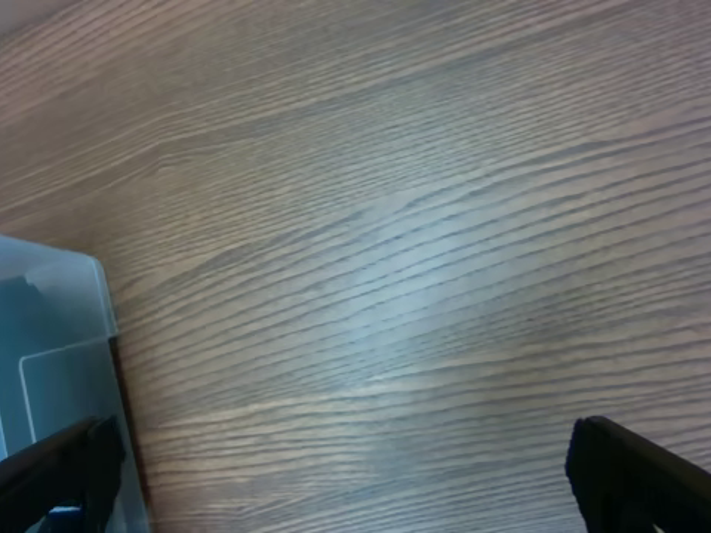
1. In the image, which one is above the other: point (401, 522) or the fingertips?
The fingertips
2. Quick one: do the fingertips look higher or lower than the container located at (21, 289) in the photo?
Lower
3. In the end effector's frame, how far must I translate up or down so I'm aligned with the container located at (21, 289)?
Down 7.2 centimetres
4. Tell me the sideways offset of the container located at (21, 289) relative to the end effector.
Left 21.2 centimetres
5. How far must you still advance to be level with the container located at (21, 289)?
20.1 centimetres
